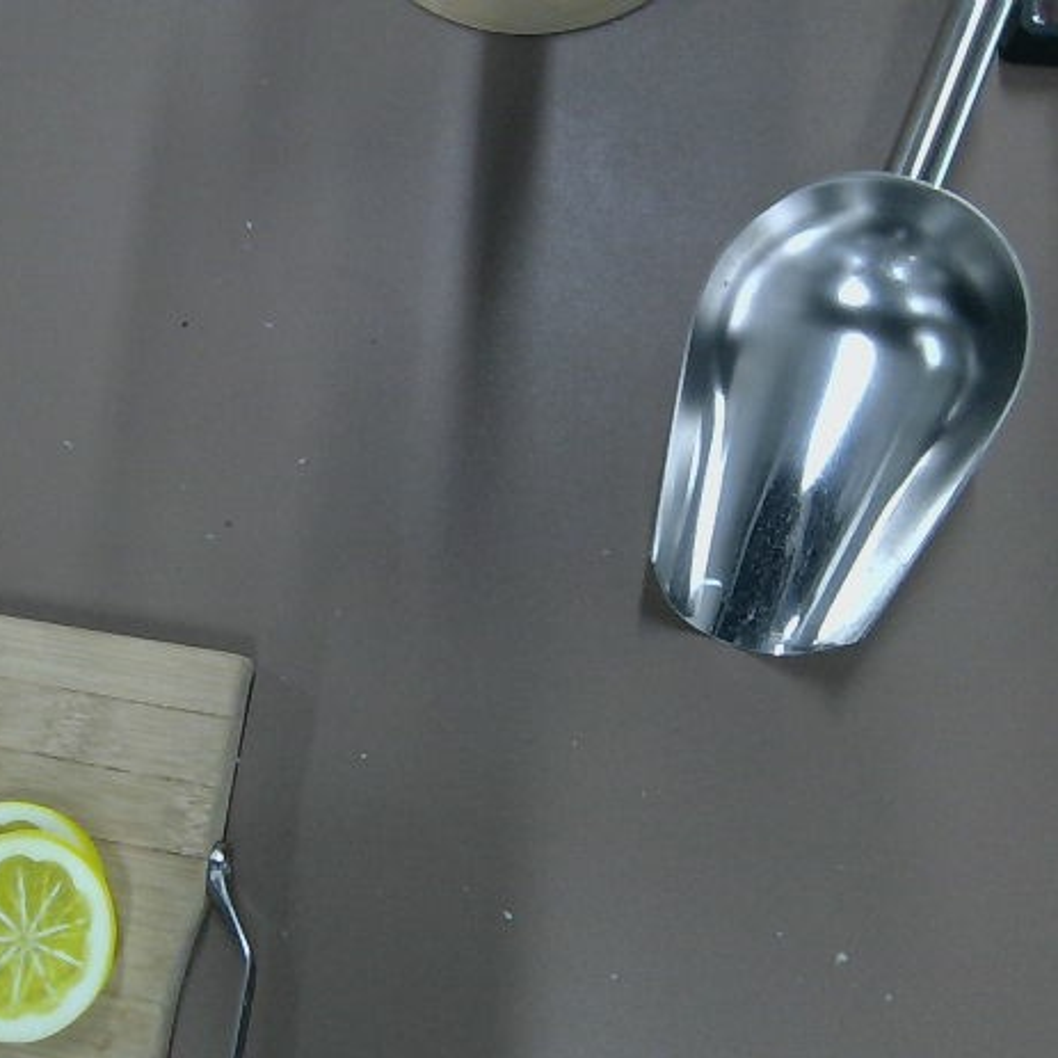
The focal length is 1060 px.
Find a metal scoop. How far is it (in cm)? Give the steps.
Pixel: (835, 410)
Edges: (726, 251), (1016, 396)
Span in pixels = √((1016 − 726)² + (396 − 251)²) = 324 px
Actual span ≈ 9.6 cm
Distance from the camera = focal length × actual span ÷ span in pixels = 1060 × 9.6 ÷ 324 = 31.4 cm
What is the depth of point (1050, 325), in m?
0.355
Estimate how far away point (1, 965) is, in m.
0.319
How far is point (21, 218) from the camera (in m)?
0.398
